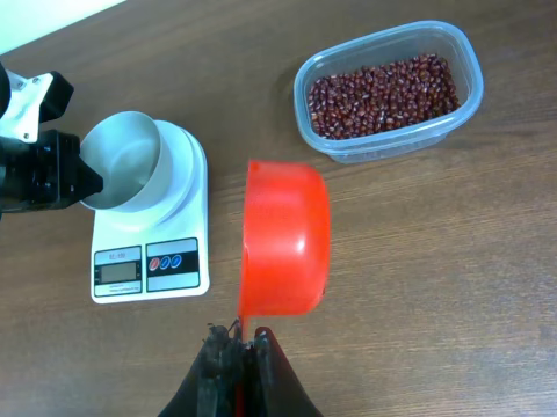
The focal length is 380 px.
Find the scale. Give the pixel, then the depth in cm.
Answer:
(152, 263), 42.4 cm

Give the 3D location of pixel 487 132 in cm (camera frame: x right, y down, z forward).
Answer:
(20.7, -7.6, 39.1)

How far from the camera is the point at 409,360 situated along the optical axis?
0.343m

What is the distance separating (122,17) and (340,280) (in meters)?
0.569

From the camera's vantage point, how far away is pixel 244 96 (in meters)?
0.490

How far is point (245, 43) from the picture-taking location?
520 millimetres

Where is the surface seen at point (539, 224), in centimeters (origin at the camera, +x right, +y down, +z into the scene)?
(23.0, 1.4, 35.2)

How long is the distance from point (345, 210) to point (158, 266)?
8.56 inches

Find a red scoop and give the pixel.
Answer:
(286, 238)

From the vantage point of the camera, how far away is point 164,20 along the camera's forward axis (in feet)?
1.925

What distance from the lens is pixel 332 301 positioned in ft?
1.236

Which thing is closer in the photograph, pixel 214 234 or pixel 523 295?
pixel 523 295

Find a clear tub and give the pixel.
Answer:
[464, 58]

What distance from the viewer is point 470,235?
14.32 inches

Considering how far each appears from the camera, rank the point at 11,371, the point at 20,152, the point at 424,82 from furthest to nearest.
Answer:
the point at 11,371 > the point at 424,82 > the point at 20,152

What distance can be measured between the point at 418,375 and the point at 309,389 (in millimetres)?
98

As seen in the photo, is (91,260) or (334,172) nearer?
(334,172)

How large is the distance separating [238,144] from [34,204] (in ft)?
0.780

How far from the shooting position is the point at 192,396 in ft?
0.195

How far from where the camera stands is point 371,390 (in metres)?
0.343
